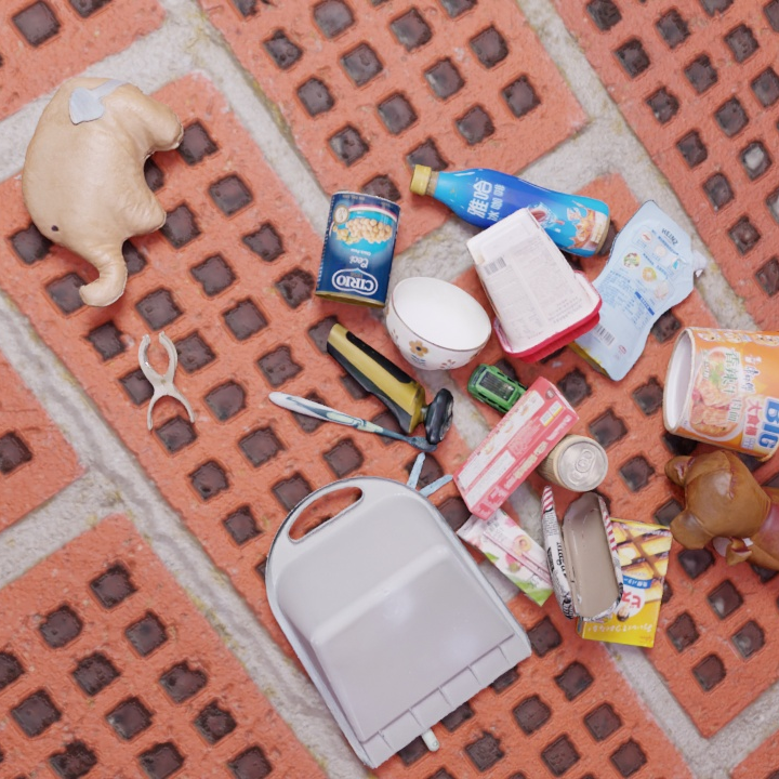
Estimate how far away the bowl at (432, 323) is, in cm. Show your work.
Edge pixels: (385, 325), (491, 325)
Actual size ~ 11.4 cm
Apparent size = 491 - 385 = 106 px
Focal length ~ 990 px
Depth = focal length * actual size / apparent size = 990 * 11.4 / 106 = 106.5 cm
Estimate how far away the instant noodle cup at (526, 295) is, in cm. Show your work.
Edge pixels: (494, 224), (565, 345)
Actual size ~ 14.9 cm
Apparent size = sqrt((565 - 494)**2 + (345 - 224)**2) = 140 px
Depth = focal length * actual size / apparent size = 990 * 14.9 / 140 = 105.4 cm
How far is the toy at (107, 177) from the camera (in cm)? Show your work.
Edge pixels: (135, 85), (87, 305)
Actual size ~ 22.4 cm
Apparent size = sqrt((135 - 87)**2 + (305 - 85)**2) = 225 px
Depth = focal length * actual size / apparent size = 990 * 22.4 / 225 = 98.6 cm
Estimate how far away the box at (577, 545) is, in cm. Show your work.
Edge pixels: (551, 487), (579, 619)
Actual size ~ 14.4 cm
Apparent size = sqrt((579 - 551)**2 + (619 - 487)**2) = 135 px
Depth = focal length * actual size / apparent size = 990 * 14.4 / 135 = 105.6 cm
